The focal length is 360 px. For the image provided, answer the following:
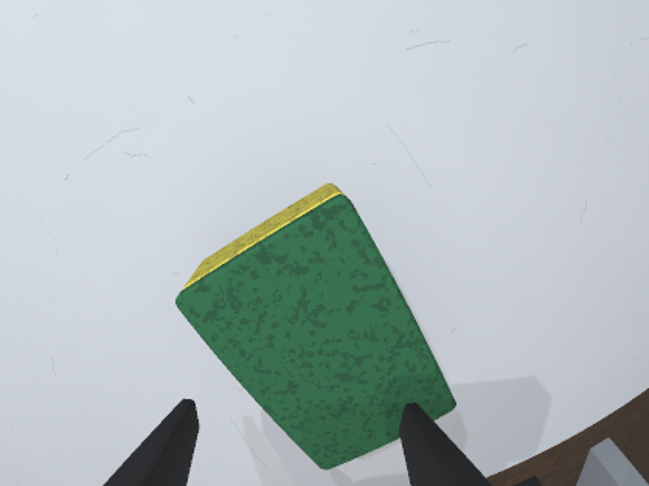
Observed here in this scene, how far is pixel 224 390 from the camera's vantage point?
0.146 meters

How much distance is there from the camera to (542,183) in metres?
0.133

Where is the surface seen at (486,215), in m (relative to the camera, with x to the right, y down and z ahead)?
(0.065, -0.012, 0.135)

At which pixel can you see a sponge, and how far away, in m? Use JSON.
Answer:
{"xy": [317, 329], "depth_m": 0.102}

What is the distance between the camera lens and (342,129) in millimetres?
121

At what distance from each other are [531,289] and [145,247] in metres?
0.167

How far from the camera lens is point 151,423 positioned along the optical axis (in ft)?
0.489

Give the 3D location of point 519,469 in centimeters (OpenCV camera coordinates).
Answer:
(105.5, 117.0, 144.3)

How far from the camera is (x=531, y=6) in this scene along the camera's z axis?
0.367ft

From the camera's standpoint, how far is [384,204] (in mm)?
130

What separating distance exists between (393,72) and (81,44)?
0.119m

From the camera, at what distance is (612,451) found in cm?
139.9

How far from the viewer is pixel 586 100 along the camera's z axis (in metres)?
0.124

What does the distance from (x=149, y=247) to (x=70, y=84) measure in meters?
0.074
